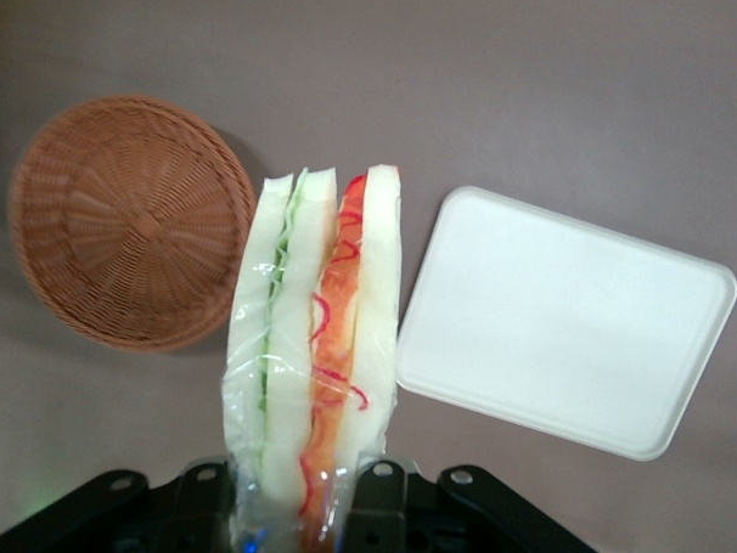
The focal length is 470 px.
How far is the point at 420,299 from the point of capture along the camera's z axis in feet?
1.96

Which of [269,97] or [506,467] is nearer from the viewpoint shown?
[269,97]

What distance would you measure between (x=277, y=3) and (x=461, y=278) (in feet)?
1.29

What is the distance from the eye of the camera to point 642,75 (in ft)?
1.80

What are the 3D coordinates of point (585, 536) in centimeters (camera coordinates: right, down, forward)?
(29.8, 35.7, 64.2)

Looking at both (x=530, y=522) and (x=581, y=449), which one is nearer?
(x=530, y=522)

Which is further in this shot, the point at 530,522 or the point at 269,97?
the point at 269,97

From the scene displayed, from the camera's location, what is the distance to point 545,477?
2.069ft

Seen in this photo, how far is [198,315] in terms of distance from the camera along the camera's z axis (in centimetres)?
57.6

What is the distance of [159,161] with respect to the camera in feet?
1.86

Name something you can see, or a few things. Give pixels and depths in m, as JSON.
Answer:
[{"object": "tray", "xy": [570, 325], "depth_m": 0.595}, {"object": "basket", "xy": [128, 216], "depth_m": 0.581}, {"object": "sandwich", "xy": [313, 345], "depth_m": 0.126}]

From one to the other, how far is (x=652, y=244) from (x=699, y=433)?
0.854 feet

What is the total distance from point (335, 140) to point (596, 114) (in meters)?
0.31

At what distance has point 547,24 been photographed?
0.54 m

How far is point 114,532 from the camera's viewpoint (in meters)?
0.10

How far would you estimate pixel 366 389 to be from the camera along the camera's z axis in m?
0.12

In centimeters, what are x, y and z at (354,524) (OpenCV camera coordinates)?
(-0.3, 4.6, 8.7)

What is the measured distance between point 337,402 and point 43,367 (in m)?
0.68
